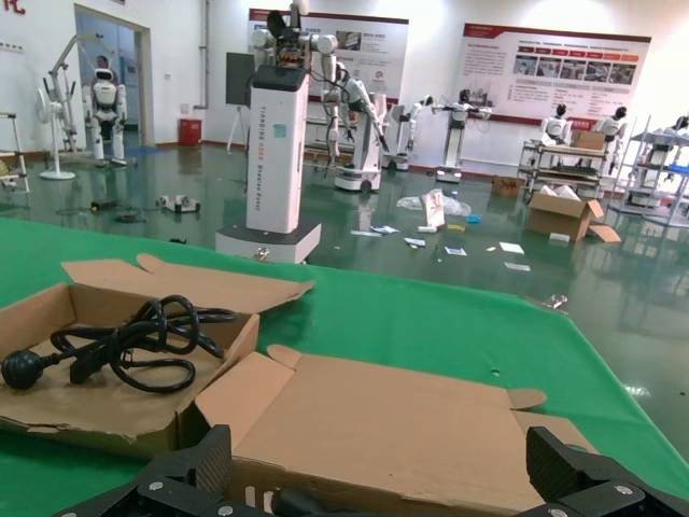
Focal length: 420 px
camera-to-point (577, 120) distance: 6.2 metres
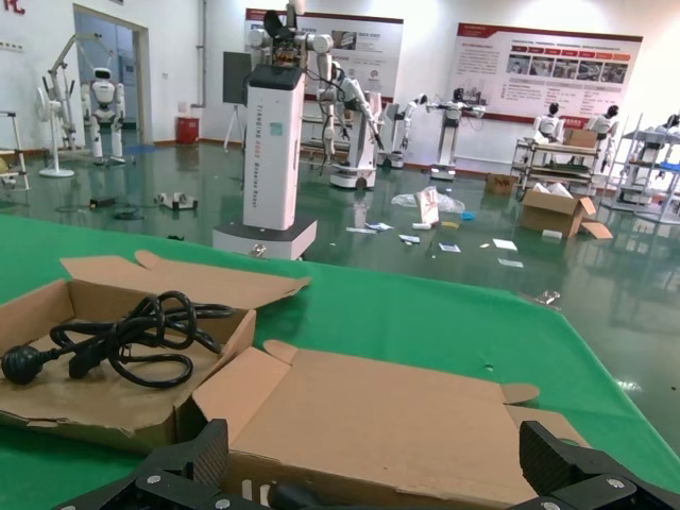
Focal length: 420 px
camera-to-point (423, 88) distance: 6.4 metres
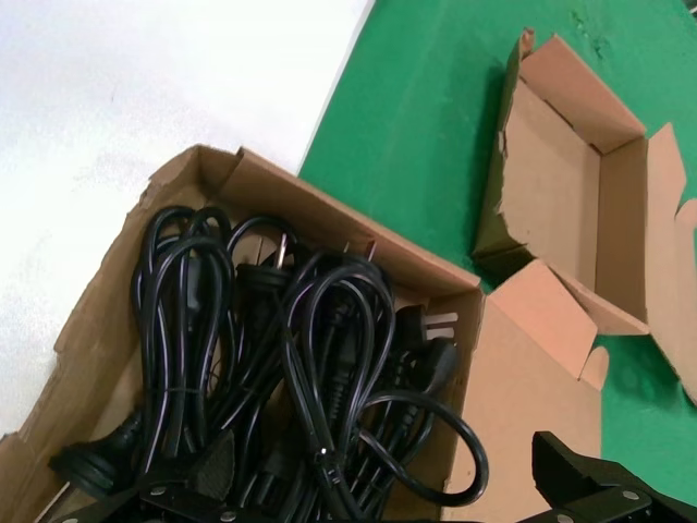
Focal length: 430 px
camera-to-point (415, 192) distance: 0.4 metres
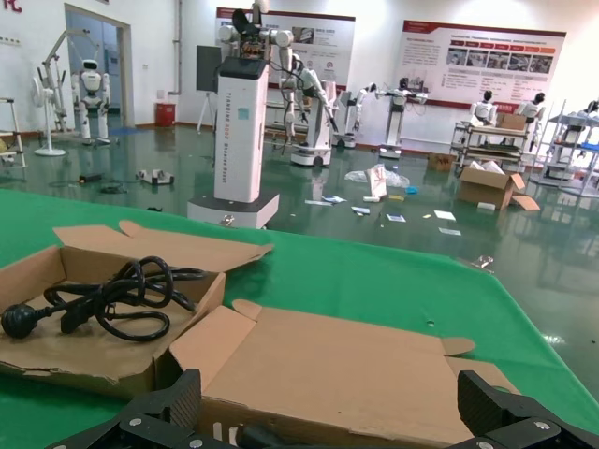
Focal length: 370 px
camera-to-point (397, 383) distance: 0.4 metres
